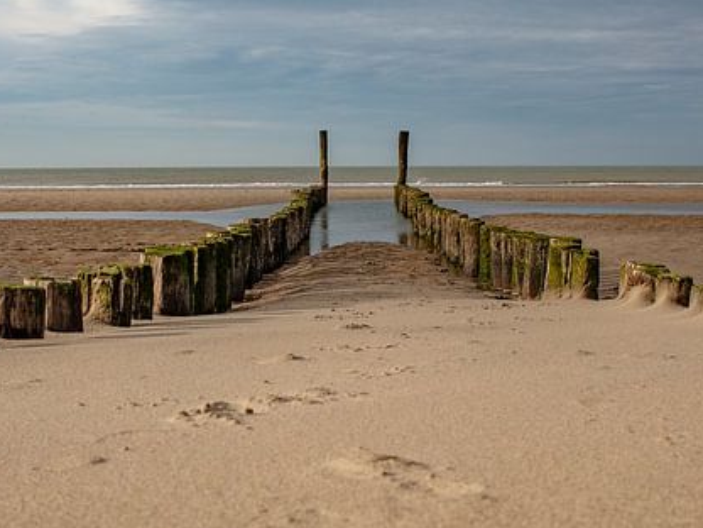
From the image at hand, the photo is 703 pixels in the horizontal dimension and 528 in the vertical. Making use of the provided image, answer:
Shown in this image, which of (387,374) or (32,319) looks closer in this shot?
(387,374)

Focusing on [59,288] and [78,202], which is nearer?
[59,288]

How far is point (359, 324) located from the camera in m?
7.27

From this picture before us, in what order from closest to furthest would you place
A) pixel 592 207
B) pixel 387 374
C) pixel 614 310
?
pixel 387 374, pixel 614 310, pixel 592 207

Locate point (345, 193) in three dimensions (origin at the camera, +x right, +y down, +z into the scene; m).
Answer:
(-0.30, -3.40, 45.30)

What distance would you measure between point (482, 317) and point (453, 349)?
1979 millimetres

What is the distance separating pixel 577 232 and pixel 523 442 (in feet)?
62.8

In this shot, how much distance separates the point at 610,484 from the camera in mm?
3062

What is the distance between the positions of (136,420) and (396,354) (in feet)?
6.68

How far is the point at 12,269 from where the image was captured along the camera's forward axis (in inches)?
567

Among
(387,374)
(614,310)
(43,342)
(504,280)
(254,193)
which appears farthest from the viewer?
(254,193)

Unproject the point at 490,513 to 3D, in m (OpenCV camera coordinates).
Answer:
(0.41, 0.74, 2.83)

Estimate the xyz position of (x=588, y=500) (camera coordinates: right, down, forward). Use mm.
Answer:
(727, 722, 2928)

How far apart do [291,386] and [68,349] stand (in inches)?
76.7

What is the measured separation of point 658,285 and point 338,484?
5.38m

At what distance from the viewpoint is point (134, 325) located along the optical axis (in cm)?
752

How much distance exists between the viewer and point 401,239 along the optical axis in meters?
21.9

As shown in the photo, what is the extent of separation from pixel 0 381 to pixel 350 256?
1222 centimetres

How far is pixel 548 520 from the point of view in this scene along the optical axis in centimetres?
277

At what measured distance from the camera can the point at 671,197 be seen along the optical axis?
39.9 metres

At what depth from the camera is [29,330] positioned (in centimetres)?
631

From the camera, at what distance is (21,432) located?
3703mm

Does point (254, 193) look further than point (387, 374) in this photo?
Yes
